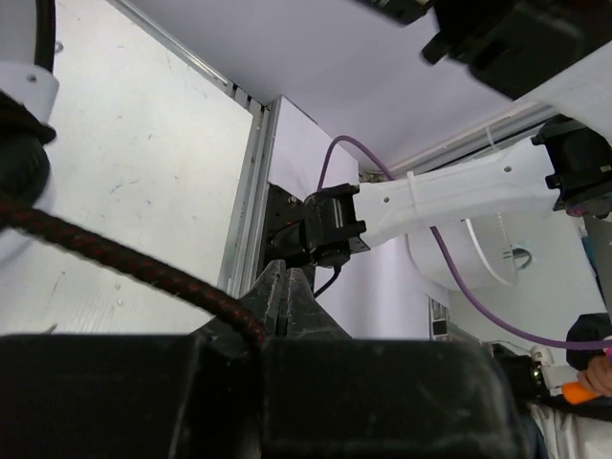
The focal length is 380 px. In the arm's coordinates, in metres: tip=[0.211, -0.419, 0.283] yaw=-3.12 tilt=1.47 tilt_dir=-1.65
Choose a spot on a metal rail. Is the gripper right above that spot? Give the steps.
Metal rail: at (248, 191)
Going straight down, the gripper lands at: (72, 366)
Offset right in the picture ≈ 0.155 m
Offset up in the picture ≈ 0.262 m
Picture right, in the arm's axes = (cos(yaw), sin(yaw)) = (cos(-3.12), sin(-3.12)) = (-1.000, -0.022)
Picture up, in the arm's axes = (-sin(yaw), cos(yaw)) = (0.022, -1.000)
Move = offset right × picture right + offset up × picture up = 0.155 × (-1.000, -0.022) + 0.262 × (0.022, -1.000) = (-0.149, -0.265) m
Target = tip + move = (0.211, -0.419) + (-0.149, -0.265) = (0.062, -0.684) m
Distance to move = √((-0.149)² + (-0.265)²) = 0.304 m
Lined up (within 0.02 m)? 0.304 ≥ 0.02, so no
